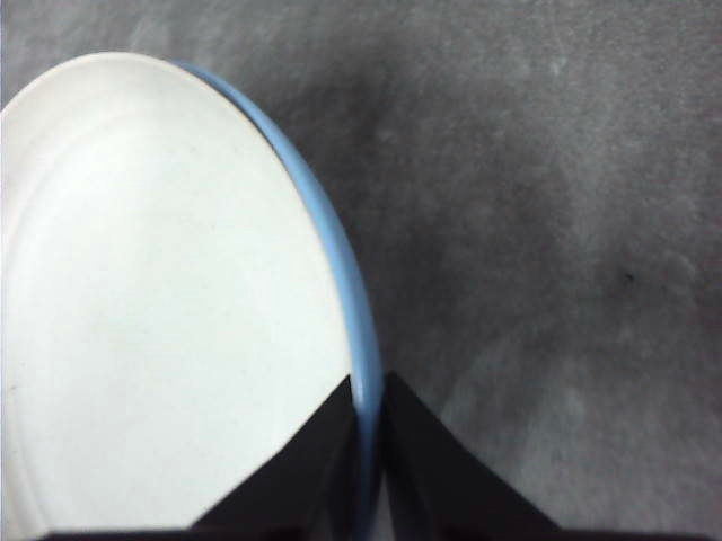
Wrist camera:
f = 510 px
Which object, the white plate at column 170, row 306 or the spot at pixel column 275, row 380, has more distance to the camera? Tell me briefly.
The white plate at column 170, row 306, it's more distant.
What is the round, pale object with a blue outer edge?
A plate or shallow dish
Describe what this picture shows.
A white dish with a blue outside sits at the left on a mottled dark grey surface, with dark gripper tips at its rim.
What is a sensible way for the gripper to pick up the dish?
Pinch its rim gently and keep it level
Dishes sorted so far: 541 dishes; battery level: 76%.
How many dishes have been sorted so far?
541 dishes
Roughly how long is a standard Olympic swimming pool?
An Olympic swimming pool is 50 metres long.
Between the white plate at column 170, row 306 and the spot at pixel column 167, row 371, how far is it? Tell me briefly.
They're about 21 mm apart.
